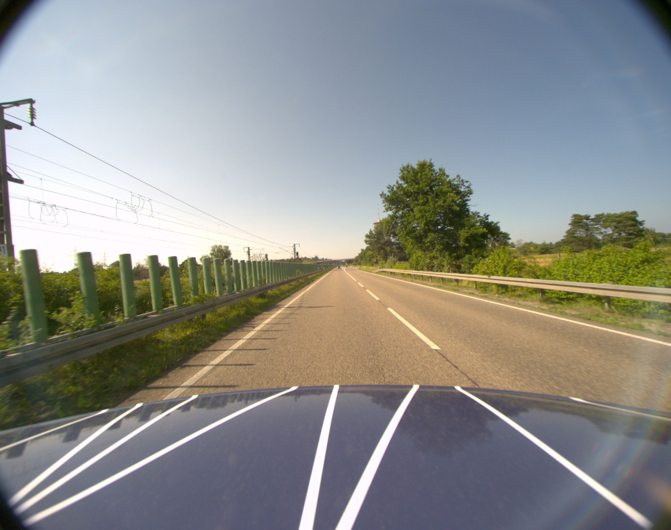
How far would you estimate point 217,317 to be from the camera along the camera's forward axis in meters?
7.53

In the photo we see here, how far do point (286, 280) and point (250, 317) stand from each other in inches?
386

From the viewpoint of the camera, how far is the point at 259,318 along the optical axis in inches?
308

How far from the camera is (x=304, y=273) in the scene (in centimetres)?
2413

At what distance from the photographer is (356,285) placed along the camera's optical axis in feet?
60.3

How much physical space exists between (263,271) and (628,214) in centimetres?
10180

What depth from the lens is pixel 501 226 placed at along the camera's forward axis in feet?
68.2

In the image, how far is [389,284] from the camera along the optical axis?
61.0 feet

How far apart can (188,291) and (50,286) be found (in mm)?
2582

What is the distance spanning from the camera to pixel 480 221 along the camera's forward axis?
18.9 meters

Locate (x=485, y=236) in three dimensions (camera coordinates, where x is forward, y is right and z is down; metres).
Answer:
(21.83, 13.78, -2.86)

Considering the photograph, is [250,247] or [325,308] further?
[250,247]

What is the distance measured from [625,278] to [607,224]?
91.5m

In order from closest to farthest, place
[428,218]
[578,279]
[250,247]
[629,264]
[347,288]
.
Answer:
[629,264]
[578,279]
[347,288]
[428,218]
[250,247]

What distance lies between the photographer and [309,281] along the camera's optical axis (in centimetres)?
2204

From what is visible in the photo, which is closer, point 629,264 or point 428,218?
point 629,264

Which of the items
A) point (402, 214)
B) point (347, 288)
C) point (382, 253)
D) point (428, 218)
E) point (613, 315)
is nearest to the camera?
point (613, 315)

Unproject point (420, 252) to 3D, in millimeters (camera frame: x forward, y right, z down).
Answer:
(26068, 9224, -1669)

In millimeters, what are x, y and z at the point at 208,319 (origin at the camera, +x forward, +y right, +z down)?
(7088, -3874, 1559)

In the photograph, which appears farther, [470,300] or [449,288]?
[449,288]

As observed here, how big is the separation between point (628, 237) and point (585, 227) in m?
9.09

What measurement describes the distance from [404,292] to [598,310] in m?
7.45

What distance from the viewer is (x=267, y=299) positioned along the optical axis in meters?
11.5
